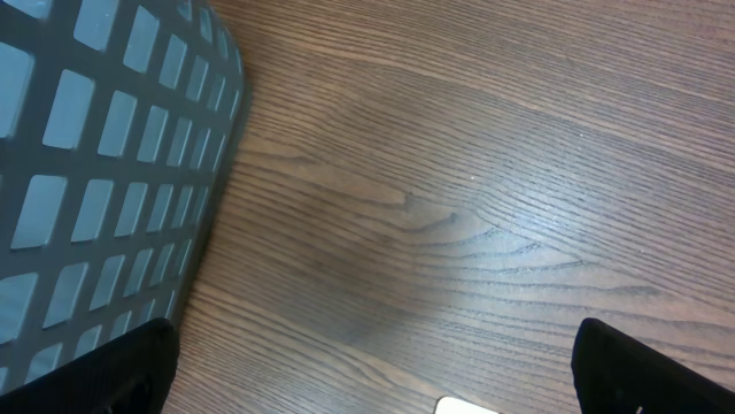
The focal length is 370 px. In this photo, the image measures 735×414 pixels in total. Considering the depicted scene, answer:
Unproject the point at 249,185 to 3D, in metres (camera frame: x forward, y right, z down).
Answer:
(0.293, -0.094, -0.018)

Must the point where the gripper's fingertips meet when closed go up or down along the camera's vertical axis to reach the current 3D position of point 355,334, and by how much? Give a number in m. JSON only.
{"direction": "down", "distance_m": 0.061}

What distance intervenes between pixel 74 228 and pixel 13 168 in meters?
0.036

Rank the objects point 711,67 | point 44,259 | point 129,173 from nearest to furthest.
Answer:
point 44,259 → point 129,173 → point 711,67

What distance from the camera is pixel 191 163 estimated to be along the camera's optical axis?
0.705 feet

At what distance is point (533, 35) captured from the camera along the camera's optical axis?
27.1 centimetres

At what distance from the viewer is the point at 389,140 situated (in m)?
0.281

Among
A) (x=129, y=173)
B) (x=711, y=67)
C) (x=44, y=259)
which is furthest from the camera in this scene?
(x=711, y=67)

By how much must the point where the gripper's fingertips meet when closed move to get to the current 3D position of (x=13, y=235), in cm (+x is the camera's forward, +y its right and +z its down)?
(2.5, -11.5, -2.5)

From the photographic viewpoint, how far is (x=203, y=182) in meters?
0.240

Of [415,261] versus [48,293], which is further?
[415,261]

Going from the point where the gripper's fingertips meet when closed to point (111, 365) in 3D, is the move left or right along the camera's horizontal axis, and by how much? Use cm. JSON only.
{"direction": "left", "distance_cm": 4.9}

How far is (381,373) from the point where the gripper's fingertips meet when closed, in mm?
205

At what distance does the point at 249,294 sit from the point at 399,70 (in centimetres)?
20.8

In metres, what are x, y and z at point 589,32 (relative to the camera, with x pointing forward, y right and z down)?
(0.266, 0.159, -0.127)

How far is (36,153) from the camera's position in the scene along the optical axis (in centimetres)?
12.0

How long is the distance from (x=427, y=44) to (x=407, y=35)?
0.057 ft

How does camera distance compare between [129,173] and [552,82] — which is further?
[552,82]

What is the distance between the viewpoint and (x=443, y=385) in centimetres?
27.4

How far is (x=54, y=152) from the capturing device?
126mm

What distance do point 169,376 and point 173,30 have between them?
0.149 meters

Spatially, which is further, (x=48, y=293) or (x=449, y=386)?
(x=449, y=386)

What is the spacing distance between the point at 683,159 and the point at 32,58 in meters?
0.353

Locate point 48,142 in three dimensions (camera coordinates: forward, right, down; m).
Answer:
(0.123, -0.107, -0.022)

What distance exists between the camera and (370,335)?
0.281 meters

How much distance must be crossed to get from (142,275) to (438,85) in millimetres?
230

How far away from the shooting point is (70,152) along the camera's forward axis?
0.132 m
